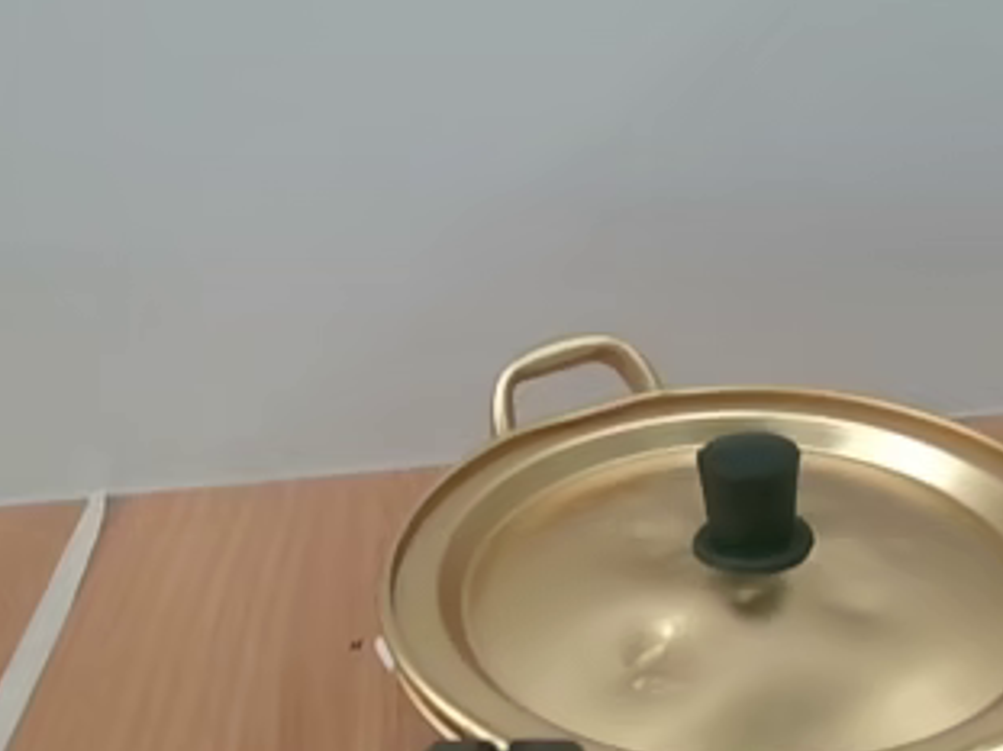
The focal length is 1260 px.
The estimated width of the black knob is 2 cm.
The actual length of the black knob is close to 3 cm.
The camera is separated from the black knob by 28 cm.
